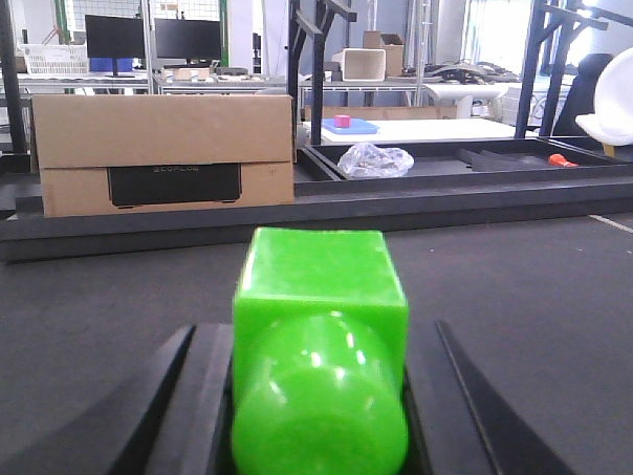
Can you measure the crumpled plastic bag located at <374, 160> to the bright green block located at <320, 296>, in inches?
68.8 in or so.
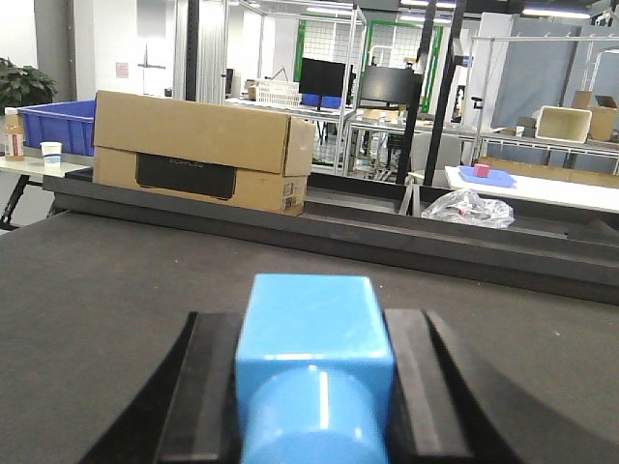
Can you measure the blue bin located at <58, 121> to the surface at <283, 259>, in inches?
46.6 in or so.
